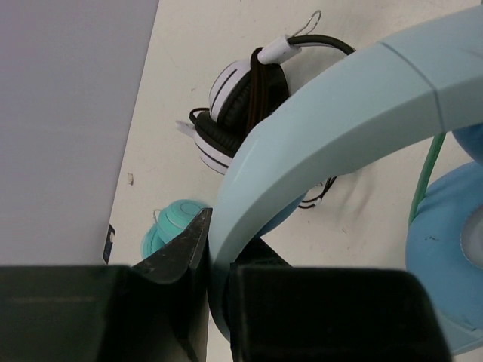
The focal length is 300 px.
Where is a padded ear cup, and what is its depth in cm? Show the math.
Position in the image: (222, 139)
Edge pixels: (209, 144), (221, 128)
Size in the image = sqrt((221 - 209)**2 + (144 - 128)**2) = 20 px
Actual size ~ 2.2 cm
Depth = focal length * actual size / size in the image = 300 * 2.2 / 20 = 33.0 cm
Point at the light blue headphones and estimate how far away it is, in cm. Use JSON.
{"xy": [173, 219], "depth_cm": 42.9}
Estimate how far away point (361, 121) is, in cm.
6.3
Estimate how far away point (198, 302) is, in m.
0.091
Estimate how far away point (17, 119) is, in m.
0.497
